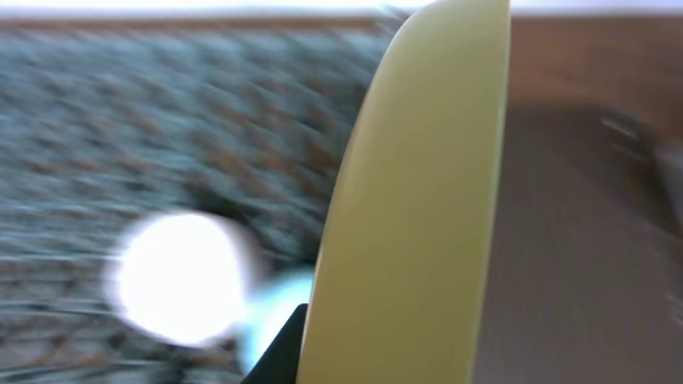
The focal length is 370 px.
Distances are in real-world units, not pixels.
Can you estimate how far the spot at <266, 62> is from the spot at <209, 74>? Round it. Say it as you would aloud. Seven centimetres
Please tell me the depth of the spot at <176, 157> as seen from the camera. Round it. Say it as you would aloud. Forty-two centimetres
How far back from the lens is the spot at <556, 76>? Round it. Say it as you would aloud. Forty-seven centimetres
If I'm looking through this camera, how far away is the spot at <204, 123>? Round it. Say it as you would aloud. Forty-three centimetres
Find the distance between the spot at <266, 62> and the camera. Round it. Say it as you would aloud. Forty-six centimetres
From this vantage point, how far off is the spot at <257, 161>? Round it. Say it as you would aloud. Forty-two centimetres
